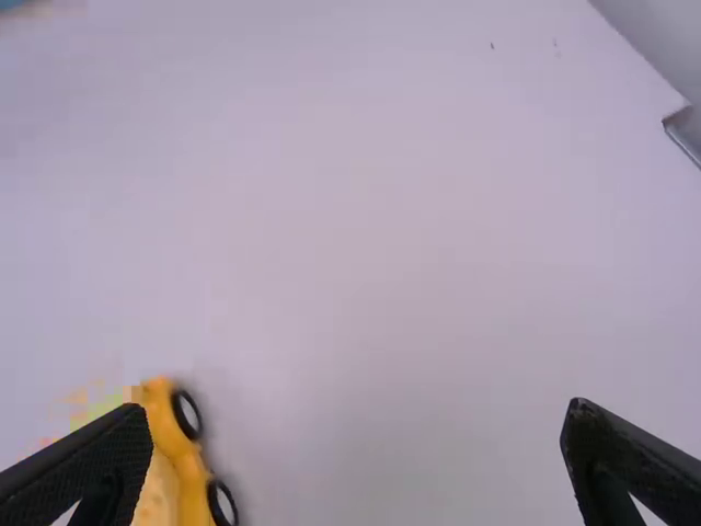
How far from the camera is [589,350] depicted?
0.24 m

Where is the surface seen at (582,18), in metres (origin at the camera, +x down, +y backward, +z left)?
(-0.186, -0.316, -0.171)

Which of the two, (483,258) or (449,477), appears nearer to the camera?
(449,477)

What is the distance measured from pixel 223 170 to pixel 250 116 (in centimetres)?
4.3

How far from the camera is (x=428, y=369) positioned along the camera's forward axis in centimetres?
23.6

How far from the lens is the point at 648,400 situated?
0.757ft

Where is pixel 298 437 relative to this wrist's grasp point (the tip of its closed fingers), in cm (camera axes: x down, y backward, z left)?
(5.4, -13.0, 2.9)

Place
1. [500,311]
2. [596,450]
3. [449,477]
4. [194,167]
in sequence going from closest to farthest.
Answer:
[596,450], [449,477], [500,311], [194,167]

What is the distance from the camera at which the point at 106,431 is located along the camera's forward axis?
3.12 inches

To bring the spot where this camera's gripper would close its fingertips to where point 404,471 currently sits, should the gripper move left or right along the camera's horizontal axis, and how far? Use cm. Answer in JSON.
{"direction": "right", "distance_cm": 2.7}

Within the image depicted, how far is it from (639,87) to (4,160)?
0.43 metres

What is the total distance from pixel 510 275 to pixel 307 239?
4.83 inches

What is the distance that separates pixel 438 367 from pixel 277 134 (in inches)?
7.02

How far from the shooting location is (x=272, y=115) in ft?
0.94

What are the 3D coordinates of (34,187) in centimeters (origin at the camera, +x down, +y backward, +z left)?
(-5.1, -27.1, 20.2)

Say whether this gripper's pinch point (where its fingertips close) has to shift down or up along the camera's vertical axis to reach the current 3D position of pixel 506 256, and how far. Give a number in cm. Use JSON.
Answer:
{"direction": "up", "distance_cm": 4.1}

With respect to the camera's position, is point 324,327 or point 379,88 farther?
point 379,88

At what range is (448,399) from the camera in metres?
0.23

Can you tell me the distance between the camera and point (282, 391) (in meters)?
0.23

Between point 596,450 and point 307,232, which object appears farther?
point 307,232

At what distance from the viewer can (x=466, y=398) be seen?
0.23 meters

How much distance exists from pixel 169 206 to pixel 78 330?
0.290 feet

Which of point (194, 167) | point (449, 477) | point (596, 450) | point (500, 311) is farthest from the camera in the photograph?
point (194, 167)

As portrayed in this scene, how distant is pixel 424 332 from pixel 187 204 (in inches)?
6.45

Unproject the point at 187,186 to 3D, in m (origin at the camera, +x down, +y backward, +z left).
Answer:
(-0.051, -0.271, 0.104)

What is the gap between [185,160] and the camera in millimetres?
277

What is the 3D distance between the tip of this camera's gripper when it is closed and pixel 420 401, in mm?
145
